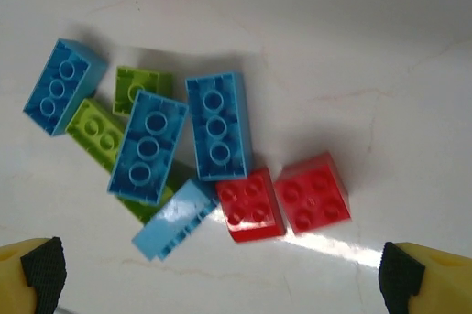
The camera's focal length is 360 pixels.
Determine whether the gripper fingers lie to the left or right of the blue brick at x=157, y=119 in image coordinates.
right
Relative to the blue lego at x=71, y=76, is the blue brick at x=157, y=119 on the left or the right in the image?
right
Would a 27 centimeters advance of the gripper push its fingertips past the spot where they're even with the blue lego at x=71, y=76?
yes
